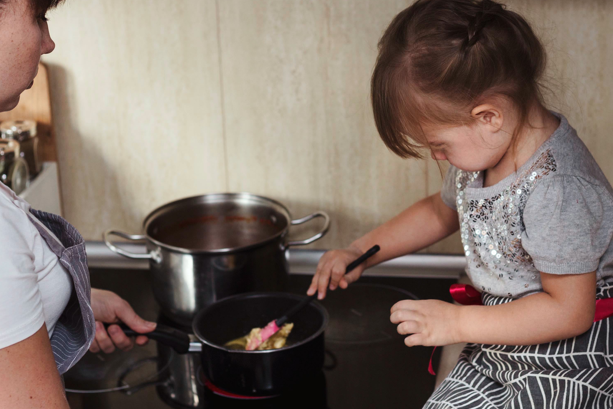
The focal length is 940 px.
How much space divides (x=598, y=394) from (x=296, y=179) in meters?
0.74

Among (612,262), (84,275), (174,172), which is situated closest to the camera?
(84,275)

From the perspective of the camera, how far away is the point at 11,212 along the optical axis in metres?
0.83

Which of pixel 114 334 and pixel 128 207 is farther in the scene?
pixel 128 207

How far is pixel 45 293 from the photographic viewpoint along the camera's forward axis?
908 mm

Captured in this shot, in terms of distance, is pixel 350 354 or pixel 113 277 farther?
pixel 113 277

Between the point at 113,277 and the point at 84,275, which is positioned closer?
the point at 84,275

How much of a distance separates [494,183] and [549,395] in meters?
0.27

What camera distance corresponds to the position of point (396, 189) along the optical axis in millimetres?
1677

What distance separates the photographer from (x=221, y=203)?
166 centimetres

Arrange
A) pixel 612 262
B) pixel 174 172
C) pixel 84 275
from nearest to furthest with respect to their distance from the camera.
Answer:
pixel 84 275 < pixel 612 262 < pixel 174 172

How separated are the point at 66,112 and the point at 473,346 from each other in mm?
882

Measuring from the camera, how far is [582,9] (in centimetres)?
151

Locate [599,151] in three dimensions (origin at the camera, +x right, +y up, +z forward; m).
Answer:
(0.49, 0.09, 1.58)

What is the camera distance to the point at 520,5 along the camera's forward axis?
1.53 m

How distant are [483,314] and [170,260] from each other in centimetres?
54

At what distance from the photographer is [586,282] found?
3.63ft

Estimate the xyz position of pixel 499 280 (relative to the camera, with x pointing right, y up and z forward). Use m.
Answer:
(0.25, -0.10, 1.20)

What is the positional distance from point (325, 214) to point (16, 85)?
33.2 inches

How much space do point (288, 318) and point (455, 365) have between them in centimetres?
27

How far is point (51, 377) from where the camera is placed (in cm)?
85

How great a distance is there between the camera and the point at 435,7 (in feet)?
3.64

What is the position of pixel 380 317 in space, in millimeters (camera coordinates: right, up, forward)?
(120, -183, 1516)
